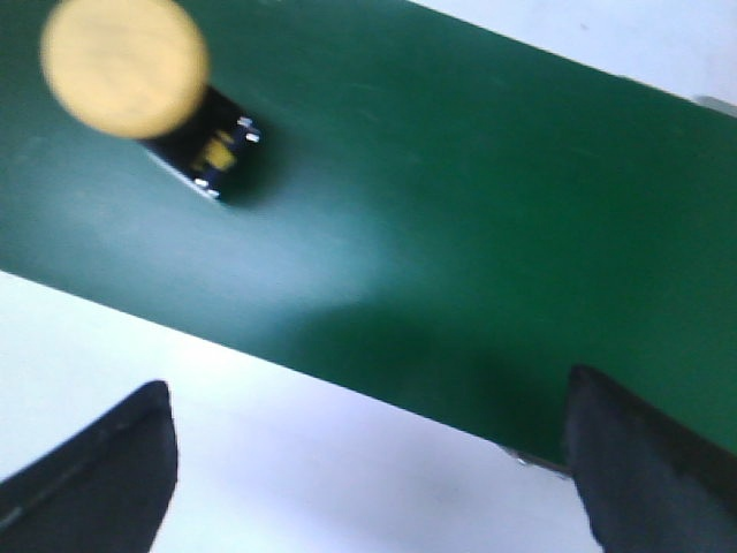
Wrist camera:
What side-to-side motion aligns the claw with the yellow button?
Estimate: 57 millimeters to the left.
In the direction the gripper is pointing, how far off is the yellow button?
37 millimeters more.
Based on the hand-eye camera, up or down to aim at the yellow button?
Needs to go up.
